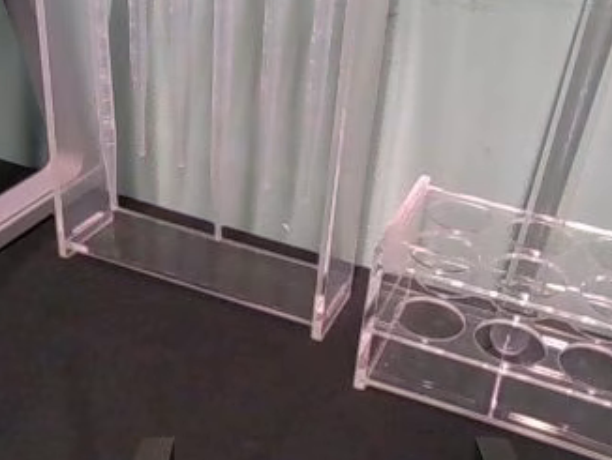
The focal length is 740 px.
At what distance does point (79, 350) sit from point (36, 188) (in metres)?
0.14

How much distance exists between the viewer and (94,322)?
35.4 cm

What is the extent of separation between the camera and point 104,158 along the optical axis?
40.5 centimetres

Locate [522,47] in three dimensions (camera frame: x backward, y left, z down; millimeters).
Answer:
(-332, -97, -82)

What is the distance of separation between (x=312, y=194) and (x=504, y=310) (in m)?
0.12

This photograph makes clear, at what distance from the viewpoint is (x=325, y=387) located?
0.33 meters

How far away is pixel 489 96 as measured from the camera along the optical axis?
348mm

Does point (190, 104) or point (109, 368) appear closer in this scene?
point (109, 368)

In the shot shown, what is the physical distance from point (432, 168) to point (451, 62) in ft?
0.18

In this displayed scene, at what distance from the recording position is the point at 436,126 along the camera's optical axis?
0.36m

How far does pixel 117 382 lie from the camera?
321mm

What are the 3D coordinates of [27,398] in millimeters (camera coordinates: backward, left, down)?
(-308, 117, 71)

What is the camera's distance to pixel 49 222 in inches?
16.89

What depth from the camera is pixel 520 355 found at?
0.35 meters

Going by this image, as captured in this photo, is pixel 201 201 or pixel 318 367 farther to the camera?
pixel 201 201

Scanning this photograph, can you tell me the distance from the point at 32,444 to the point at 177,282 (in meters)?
0.12

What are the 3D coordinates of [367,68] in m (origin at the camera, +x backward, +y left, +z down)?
(-0.334, -0.027, -0.073)

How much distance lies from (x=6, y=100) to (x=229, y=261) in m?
0.20

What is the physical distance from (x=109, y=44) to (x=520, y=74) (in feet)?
0.70

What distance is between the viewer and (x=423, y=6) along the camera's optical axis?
0.34 m

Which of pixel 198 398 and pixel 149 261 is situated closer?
pixel 198 398
